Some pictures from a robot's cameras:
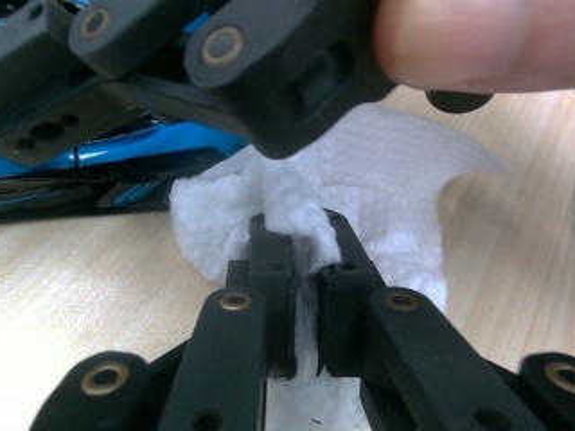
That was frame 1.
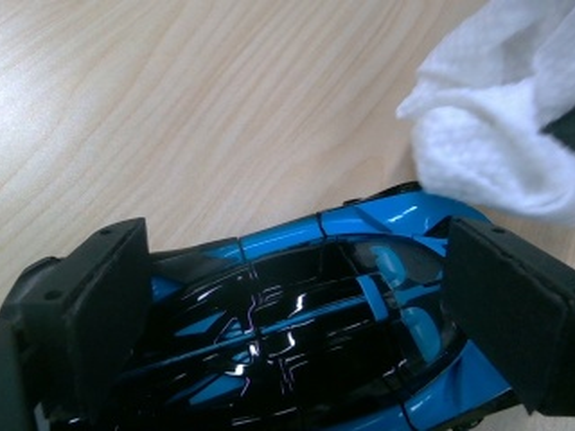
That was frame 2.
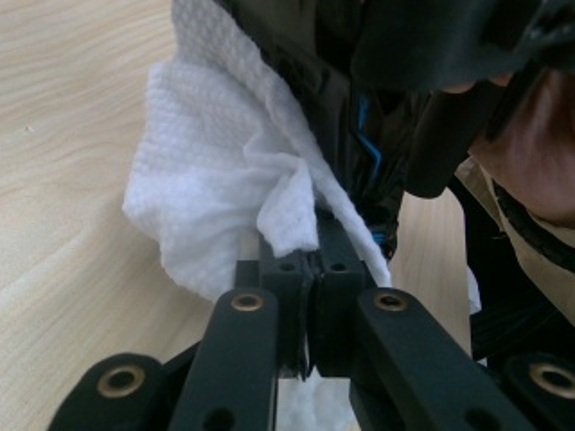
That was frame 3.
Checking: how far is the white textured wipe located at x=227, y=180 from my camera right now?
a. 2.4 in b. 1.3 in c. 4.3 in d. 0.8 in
c.
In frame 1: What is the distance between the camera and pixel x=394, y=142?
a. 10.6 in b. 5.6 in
b.
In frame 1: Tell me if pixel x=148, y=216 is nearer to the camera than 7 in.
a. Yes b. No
a.
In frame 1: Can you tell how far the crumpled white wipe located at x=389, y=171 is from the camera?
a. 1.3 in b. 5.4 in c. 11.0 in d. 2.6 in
b.
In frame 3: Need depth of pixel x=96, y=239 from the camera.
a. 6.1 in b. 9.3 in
a.
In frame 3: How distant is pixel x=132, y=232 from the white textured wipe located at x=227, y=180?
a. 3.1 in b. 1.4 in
a.
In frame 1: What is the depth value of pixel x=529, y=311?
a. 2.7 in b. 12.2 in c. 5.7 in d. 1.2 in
c.
